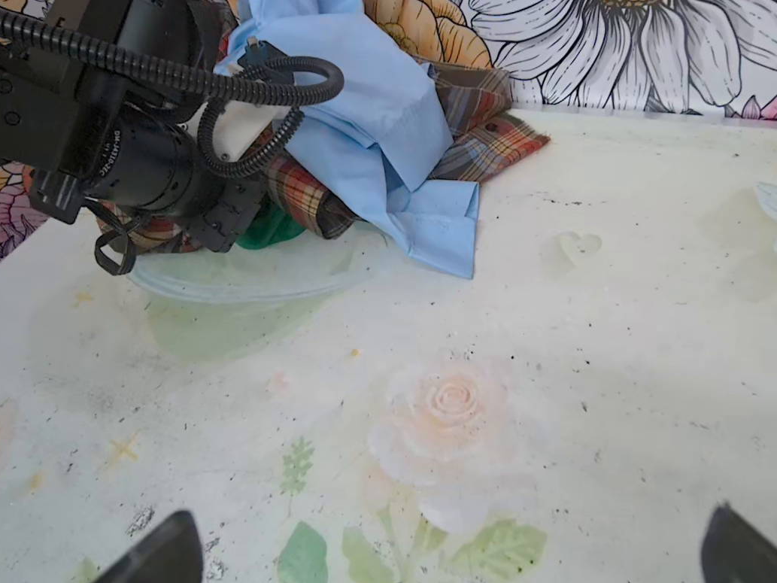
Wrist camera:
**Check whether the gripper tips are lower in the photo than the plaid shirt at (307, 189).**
Yes.

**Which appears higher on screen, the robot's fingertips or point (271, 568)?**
The robot's fingertips are higher in the picture.

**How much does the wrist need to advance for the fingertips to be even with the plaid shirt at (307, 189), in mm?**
Something like 336 mm.

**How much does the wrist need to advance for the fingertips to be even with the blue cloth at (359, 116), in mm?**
Something like 366 mm.

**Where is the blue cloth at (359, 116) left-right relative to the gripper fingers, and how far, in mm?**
Should be 72 mm to the left.

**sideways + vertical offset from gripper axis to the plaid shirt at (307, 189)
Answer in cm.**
It's 11.5 cm to the left and 6.2 cm down in the gripper's frame.

